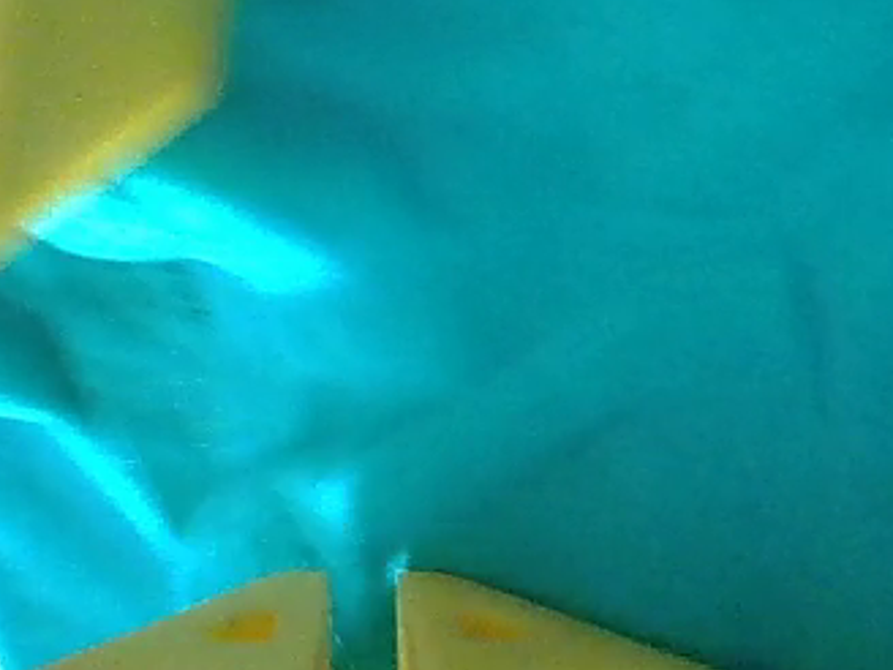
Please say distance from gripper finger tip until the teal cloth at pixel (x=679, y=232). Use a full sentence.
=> The teal cloth at pixel (x=679, y=232) is located 4.3 cm from the end effector's fingertips.
